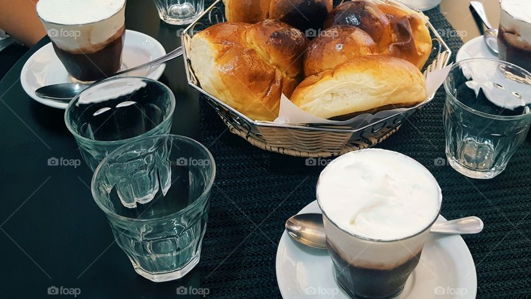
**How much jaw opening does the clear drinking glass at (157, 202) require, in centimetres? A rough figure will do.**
8 cm

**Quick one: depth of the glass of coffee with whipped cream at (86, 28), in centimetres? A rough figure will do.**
71 cm

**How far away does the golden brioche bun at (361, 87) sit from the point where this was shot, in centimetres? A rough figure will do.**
61 cm

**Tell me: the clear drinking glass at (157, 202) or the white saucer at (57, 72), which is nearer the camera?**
The clear drinking glass

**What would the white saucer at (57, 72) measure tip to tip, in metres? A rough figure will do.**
0.14 m

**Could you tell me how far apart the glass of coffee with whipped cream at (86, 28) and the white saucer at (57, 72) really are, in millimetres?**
73 mm

